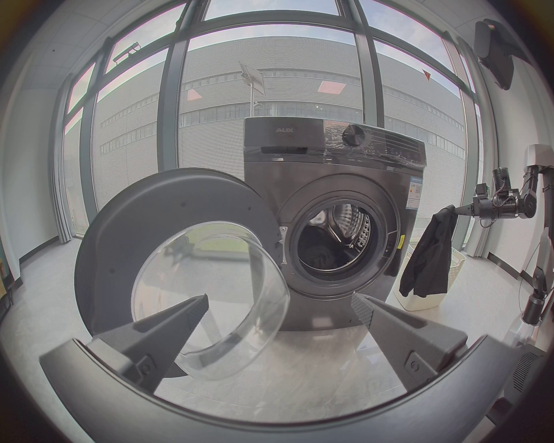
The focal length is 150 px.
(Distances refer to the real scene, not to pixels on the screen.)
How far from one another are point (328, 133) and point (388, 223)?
0.35 metres

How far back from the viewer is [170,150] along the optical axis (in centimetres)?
91.3

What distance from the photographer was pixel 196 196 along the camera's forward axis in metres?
0.20

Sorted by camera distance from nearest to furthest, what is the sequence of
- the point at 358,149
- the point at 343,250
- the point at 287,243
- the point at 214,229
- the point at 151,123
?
1. the point at 214,229
2. the point at 358,149
3. the point at 287,243
4. the point at 343,250
5. the point at 151,123

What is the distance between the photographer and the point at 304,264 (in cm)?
56.6

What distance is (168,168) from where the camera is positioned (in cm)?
93.2

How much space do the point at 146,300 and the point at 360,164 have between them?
545 mm

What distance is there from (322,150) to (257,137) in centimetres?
17.1

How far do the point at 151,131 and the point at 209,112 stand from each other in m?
0.50

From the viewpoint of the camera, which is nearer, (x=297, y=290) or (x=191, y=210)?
(x=191, y=210)

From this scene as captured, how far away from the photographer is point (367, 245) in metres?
0.52

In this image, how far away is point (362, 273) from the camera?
49.3cm

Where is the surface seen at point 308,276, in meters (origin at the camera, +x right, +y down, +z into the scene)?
(0.115, 0.194, 0.502)

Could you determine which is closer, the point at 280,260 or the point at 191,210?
the point at 191,210

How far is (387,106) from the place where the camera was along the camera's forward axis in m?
0.74

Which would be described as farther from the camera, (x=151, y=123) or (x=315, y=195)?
(x=151, y=123)

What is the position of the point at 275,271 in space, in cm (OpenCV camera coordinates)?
(0.0, 10.3, 29.6)

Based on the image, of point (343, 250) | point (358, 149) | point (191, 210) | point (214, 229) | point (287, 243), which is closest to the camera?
point (191, 210)

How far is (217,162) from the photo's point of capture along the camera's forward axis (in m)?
1.00

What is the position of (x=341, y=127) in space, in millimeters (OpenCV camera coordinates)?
(178, -254, 346)

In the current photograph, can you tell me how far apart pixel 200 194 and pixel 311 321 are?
656 millimetres

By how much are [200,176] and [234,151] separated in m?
0.91

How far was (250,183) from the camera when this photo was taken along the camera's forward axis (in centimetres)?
40.5
